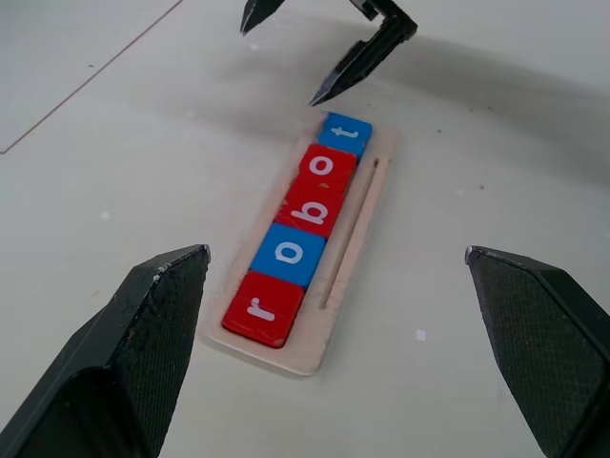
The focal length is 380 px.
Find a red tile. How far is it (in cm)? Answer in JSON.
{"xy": [310, 209], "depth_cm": 21.0}
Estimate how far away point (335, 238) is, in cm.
20.5
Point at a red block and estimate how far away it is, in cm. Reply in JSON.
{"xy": [261, 312], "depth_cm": 17.8}
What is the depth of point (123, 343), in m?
0.060
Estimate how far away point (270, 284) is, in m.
0.186
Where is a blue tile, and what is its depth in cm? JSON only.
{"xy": [289, 255], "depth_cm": 19.5}
